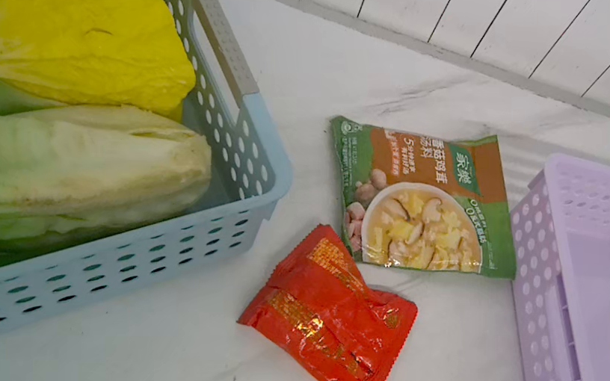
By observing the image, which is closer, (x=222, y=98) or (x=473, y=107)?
(x=222, y=98)

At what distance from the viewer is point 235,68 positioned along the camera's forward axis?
31.4 cm

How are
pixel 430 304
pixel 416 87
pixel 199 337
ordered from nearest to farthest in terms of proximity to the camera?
pixel 199 337 → pixel 430 304 → pixel 416 87

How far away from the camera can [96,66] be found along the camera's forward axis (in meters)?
0.298

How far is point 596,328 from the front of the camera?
1.270 ft

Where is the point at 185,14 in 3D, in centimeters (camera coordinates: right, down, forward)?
(-7.1, -10.4, 35.5)

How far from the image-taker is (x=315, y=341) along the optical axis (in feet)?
1.036

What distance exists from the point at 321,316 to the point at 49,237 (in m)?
0.150

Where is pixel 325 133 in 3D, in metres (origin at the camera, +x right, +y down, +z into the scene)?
(0.021, -0.042, 0.418)

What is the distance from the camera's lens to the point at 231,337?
12.79 inches

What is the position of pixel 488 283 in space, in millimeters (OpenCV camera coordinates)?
(150, 71, 385)

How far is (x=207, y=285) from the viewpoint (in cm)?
33.7

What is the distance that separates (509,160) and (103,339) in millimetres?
353

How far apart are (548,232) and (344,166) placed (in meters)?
0.160

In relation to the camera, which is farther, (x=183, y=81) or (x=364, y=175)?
(x=364, y=175)

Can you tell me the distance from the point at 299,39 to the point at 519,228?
0.787ft

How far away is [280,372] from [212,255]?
81 millimetres

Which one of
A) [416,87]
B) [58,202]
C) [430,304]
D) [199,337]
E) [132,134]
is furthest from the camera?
[416,87]

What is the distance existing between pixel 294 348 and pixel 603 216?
29.6 cm

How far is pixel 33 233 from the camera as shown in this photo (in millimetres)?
278

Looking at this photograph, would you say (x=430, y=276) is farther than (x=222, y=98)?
Yes

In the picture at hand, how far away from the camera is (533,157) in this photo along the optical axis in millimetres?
463

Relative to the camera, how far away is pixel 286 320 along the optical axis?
315 millimetres
